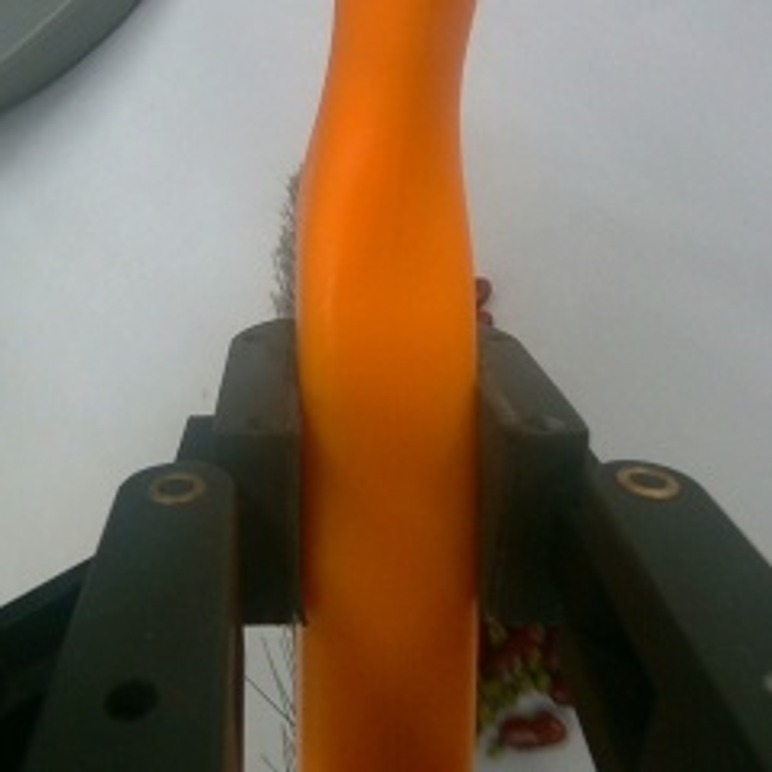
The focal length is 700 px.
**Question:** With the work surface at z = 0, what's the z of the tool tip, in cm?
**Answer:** 7.7 cm

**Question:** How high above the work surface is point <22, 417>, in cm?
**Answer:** 0.0 cm

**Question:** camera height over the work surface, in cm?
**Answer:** 18.4 cm

